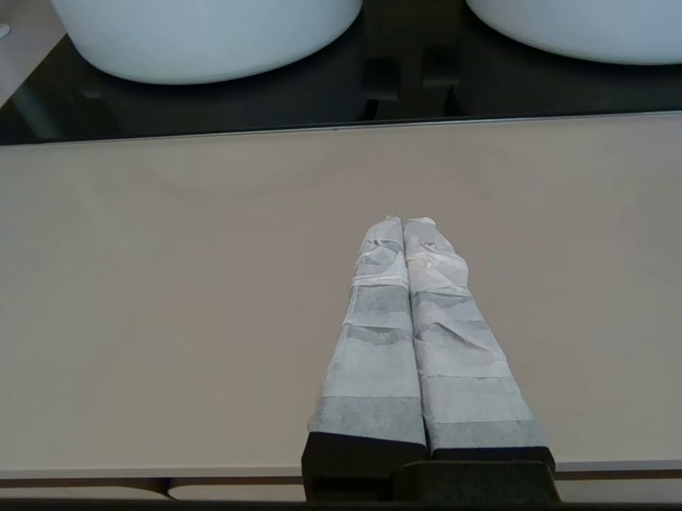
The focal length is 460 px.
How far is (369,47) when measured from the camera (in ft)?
1.574

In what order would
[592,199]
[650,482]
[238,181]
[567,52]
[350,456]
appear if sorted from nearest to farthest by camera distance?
1. [350,456]
2. [650,482]
3. [592,199]
4. [238,181]
5. [567,52]

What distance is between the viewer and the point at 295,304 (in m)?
0.286

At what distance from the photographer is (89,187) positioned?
37.6 centimetres

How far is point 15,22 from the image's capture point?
1.947 feet

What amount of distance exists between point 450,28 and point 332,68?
14.3cm

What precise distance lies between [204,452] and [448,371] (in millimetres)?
188

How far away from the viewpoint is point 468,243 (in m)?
0.305

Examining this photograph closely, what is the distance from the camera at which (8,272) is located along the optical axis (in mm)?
324

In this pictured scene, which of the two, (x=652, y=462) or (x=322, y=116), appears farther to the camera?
(x=322, y=116)

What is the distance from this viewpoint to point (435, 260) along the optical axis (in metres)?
0.114

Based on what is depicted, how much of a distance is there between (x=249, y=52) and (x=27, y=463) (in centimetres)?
36.3

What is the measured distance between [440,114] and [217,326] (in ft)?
0.843

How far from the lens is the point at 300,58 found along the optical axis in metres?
0.466

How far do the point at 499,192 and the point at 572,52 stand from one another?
195mm

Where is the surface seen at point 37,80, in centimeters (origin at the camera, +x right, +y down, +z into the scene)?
(-31.3, -18.1, 49.2)

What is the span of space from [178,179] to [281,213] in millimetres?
96

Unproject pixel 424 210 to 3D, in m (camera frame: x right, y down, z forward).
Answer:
(0.060, -0.032, 0.328)

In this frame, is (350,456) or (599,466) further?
(599,466)

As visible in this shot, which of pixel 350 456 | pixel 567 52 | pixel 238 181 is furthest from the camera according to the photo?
pixel 567 52

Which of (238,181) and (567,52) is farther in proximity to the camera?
(567,52)

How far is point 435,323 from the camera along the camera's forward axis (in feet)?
0.320

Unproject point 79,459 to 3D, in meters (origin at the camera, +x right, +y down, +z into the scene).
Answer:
(-0.132, 0.103, 0.237)
